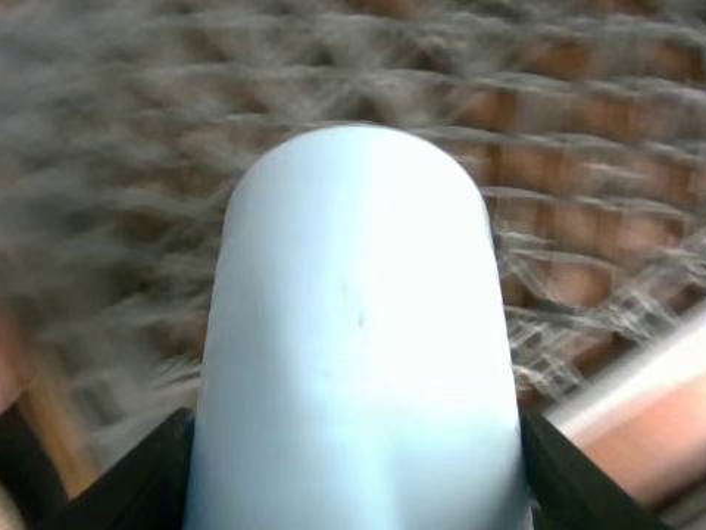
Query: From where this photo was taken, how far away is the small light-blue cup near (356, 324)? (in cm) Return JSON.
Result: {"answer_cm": 8}
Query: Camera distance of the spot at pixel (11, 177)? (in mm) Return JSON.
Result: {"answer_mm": 433}
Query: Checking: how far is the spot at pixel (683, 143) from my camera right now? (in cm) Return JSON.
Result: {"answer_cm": 30}
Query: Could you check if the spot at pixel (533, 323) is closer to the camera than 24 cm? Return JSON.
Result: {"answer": false}
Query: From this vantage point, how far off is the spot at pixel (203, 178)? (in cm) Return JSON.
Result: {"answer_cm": 39}
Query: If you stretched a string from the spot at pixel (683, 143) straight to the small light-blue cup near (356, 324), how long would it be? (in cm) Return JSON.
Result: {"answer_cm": 31}
